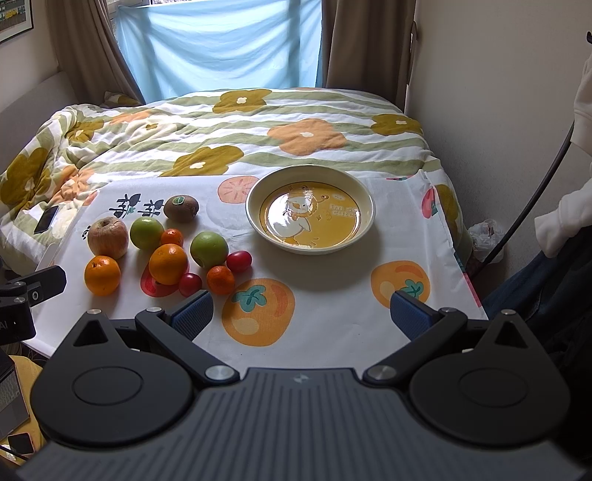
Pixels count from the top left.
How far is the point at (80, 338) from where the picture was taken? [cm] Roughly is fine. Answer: Depth: 6 cm.
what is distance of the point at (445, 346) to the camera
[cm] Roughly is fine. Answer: Somewhere near 7 cm.
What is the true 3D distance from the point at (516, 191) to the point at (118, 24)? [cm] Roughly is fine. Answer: It's about 222 cm.
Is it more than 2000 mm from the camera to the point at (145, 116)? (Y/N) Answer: N
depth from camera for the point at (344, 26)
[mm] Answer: It's roughly 1164 mm from the lens.
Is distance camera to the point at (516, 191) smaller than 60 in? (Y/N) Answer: Y
